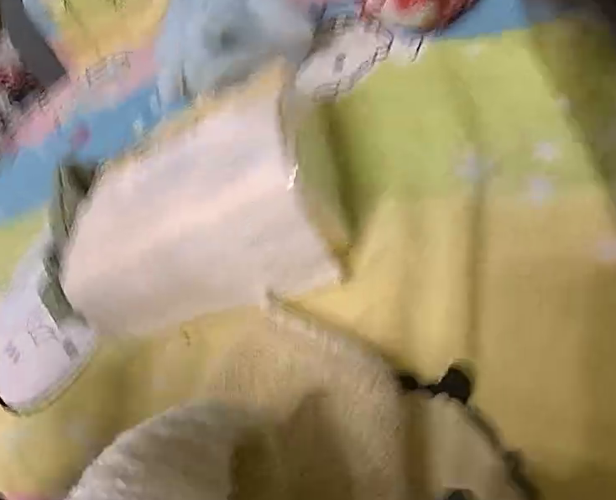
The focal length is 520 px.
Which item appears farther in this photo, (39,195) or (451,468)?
(39,195)

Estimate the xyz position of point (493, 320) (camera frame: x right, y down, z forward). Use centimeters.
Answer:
(5.7, 2.0, 15.1)

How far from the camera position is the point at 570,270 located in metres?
0.150

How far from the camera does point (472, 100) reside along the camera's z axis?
218 millimetres

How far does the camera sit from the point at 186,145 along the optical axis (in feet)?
0.652

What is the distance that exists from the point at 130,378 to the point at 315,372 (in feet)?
0.314

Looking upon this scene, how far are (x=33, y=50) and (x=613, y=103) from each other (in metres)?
0.672

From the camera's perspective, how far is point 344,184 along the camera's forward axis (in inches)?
8.55

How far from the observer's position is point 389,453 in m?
0.140

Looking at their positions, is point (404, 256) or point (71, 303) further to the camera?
point (71, 303)

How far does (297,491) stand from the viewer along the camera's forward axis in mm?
143

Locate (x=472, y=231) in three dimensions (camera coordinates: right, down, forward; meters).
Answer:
(0.057, -0.008, 0.175)

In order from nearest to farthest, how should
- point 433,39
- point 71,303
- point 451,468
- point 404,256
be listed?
1. point 451,468
2. point 404,256
3. point 71,303
4. point 433,39

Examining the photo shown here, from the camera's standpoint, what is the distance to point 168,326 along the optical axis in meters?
0.215

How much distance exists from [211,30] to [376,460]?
0.788ft

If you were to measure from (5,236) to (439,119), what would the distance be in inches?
13.90

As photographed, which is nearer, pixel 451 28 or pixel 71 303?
pixel 71 303

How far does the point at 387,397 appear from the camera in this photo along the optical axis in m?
0.151

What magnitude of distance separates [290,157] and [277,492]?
4.11 inches

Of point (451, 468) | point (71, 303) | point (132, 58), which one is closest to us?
point (451, 468)

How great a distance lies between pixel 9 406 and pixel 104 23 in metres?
0.456

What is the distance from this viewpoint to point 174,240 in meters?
0.179

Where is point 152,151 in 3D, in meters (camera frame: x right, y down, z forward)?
(-0.066, -0.045, 0.214)
